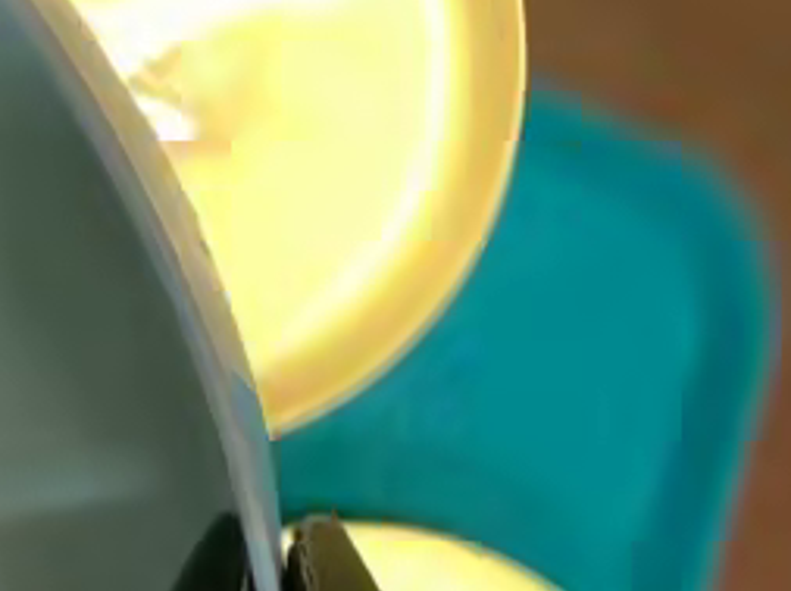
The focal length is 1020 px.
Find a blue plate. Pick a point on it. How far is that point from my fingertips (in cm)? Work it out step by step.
Where the fingertips would meet: pixel (270, 571), depth ≈ 9.5 cm
Blue plate: pixel (548, 436), depth ≈ 27.5 cm
Forward = object depth − fingertip depth = 27.5 − 9.5 = 18.0 cm
Right of the fingertips ≈ 7.5 cm
Down from the fingertips ≈ 3.0 cm
Distance = √(forward² + right² + down²) = √(18.0² + 7.5² + 3.0²) = 19.7 cm
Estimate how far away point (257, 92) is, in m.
0.25
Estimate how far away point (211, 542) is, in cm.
8.5
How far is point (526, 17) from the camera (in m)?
0.28
